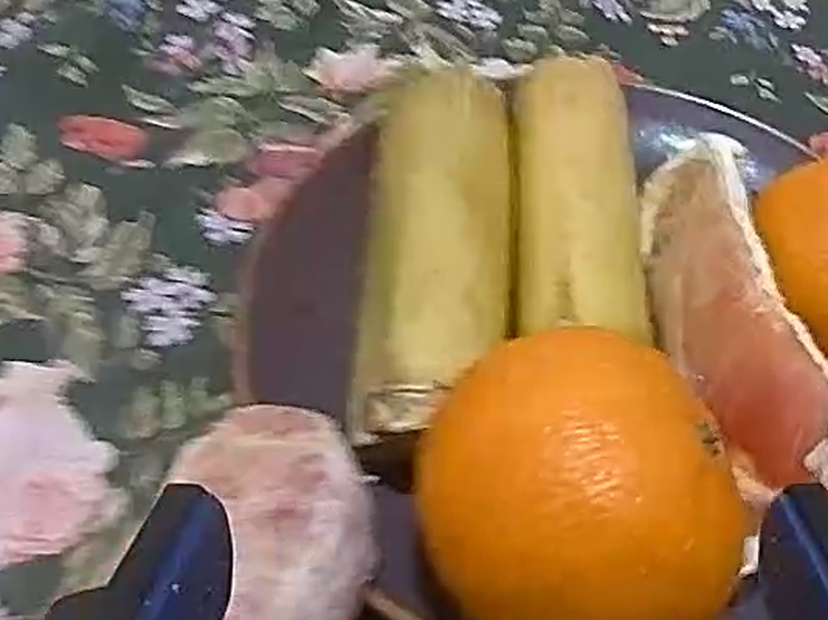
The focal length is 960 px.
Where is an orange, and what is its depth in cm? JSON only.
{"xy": [579, 504], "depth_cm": 14.9}
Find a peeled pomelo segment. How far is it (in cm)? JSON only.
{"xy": [743, 351], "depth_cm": 20.3}
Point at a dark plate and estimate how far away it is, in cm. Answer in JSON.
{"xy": [304, 267], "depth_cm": 23.9}
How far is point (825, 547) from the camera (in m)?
0.098
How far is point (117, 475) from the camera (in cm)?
19.8
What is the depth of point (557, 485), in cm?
15.1
